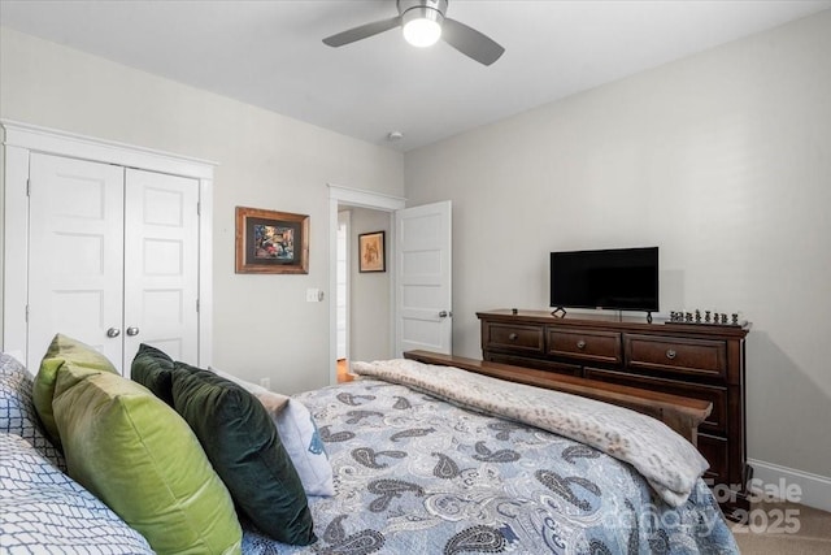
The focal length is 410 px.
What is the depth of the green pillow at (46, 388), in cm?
107.8
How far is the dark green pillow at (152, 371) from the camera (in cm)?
125.3
